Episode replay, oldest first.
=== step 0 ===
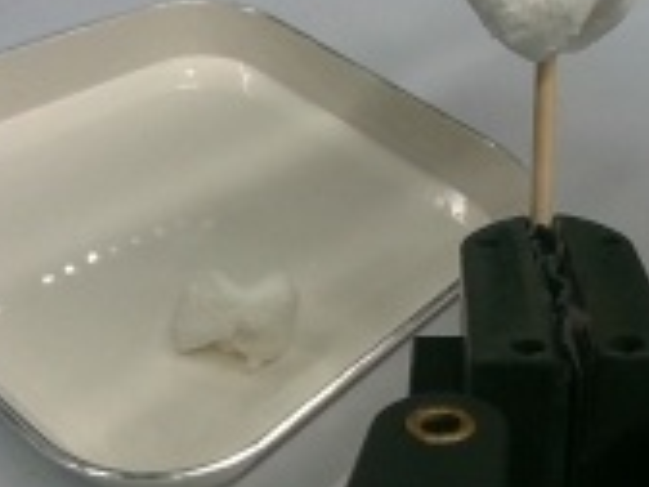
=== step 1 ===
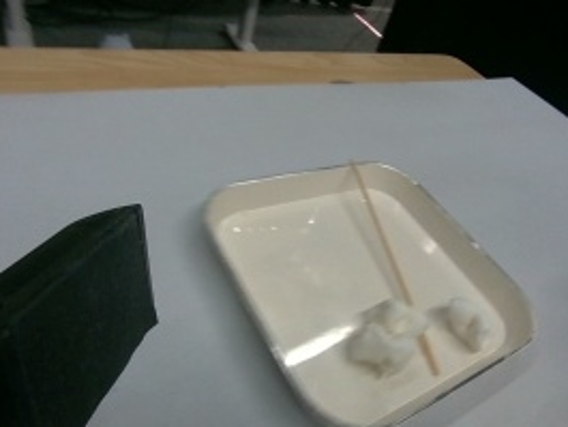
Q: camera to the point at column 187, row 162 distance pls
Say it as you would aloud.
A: Thirty centimetres
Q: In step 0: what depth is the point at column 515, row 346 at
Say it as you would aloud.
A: Eight centimetres
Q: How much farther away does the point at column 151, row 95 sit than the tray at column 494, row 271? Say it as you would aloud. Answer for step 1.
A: Eight centimetres
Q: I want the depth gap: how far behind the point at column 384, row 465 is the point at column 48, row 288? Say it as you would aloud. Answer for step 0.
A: Fifteen centimetres
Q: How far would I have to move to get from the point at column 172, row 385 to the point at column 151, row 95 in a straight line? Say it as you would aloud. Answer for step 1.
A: Twenty-two centimetres
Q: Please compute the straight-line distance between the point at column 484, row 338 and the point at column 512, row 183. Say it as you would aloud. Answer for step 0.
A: Seventeen centimetres
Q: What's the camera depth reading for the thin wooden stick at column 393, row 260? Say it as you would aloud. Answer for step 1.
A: Twenty-seven centimetres
